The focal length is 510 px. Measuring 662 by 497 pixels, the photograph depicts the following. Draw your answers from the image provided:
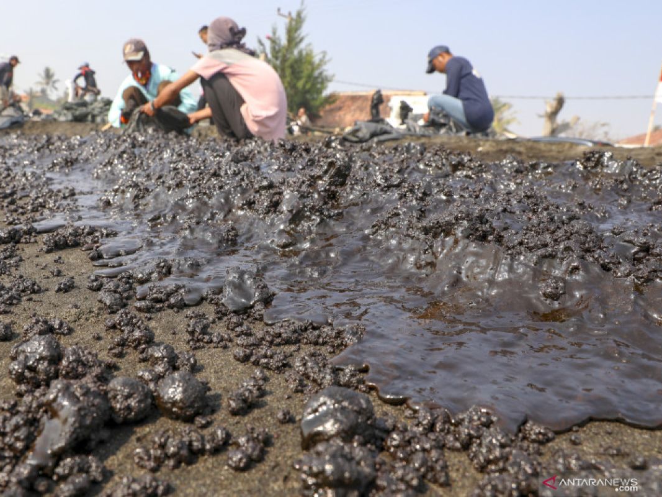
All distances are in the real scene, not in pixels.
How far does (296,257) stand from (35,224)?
92.7 inches

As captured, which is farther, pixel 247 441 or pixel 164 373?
pixel 164 373

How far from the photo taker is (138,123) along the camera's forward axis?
7.38 metres

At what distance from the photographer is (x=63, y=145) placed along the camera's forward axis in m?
7.33

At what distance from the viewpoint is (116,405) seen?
5.99 feet

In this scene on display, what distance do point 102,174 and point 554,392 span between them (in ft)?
17.4

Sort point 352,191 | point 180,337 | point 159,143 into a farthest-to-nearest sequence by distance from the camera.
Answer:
1. point 159,143
2. point 352,191
3. point 180,337

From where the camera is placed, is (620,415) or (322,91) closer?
(620,415)

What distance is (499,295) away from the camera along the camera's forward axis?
9.42 ft

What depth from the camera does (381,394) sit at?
6.66ft

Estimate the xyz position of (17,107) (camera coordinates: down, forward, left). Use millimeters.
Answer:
(-4171, 14786, 9259)

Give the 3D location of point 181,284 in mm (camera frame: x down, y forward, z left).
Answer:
(212, 2953, 876)

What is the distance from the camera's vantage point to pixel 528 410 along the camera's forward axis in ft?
6.29

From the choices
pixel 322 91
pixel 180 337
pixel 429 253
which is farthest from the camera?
pixel 322 91

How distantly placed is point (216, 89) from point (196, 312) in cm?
475

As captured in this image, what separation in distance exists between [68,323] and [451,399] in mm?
1899

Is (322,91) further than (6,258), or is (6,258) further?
(322,91)

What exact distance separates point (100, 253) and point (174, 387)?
1978 mm

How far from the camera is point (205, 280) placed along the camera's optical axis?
309 centimetres

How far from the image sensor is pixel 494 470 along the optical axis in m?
1.67

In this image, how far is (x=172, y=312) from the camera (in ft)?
8.97

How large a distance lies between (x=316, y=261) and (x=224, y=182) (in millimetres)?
1484

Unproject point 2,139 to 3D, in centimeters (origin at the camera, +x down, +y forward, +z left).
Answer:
(-194, 890, 585)
